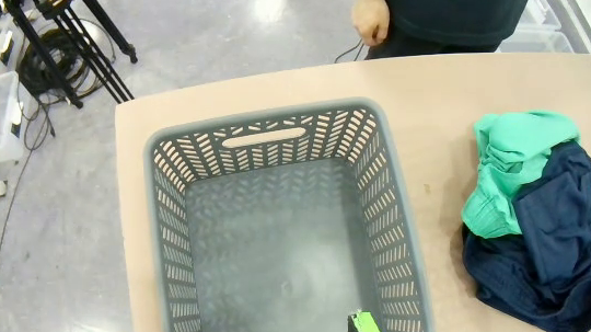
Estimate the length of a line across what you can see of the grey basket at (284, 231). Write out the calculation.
True size ≈ 22.1 cm
Edge pixels: (164, 300), (421, 266)
Size in pixels = √((421 - 164)² + (300 - 266)²) = 259 px
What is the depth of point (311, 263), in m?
0.436
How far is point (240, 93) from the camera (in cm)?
49.3
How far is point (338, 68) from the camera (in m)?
0.493
